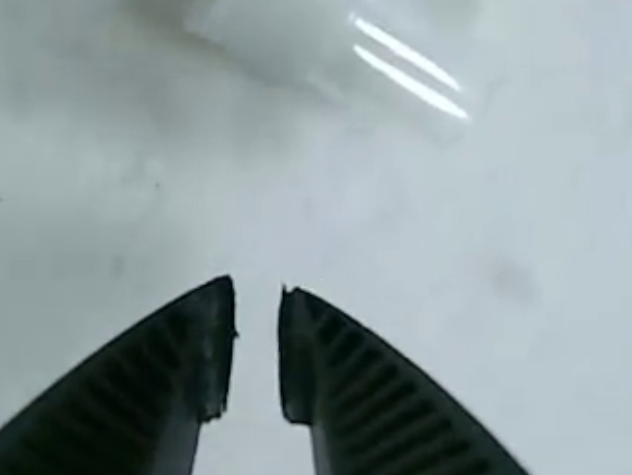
So how far away from us is the spot at pixel x=438, y=191 in this picture in cm? -> Roughly 15.8 cm from the viewpoint.
So how far away from us is the spot at pixel x=519, y=43 in this picture in cm? -> Roughly 14.5 cm from the viewpoint.
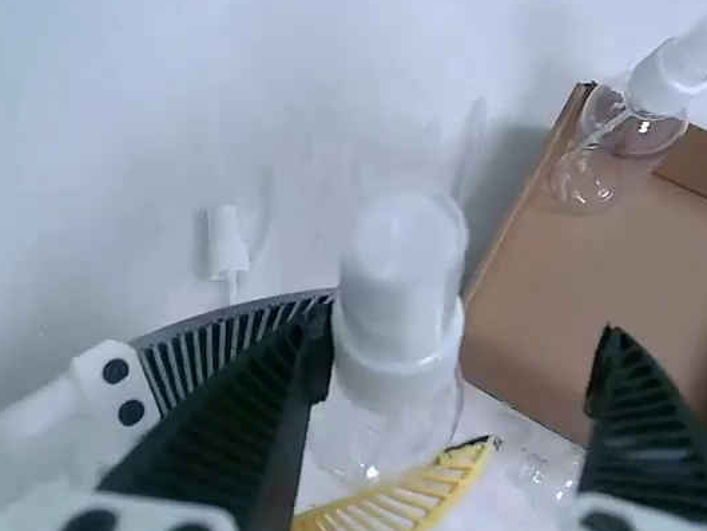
So how far away from us is the spot at pixel x=691, y=80 in this picture in cm? -> Roughly 19.3 cm from the viewpoint.
So how far away from us is the spot at pixel x=76, y=339 in this picture in cm? -> Roughly 35.7 cm from the viewpoint.
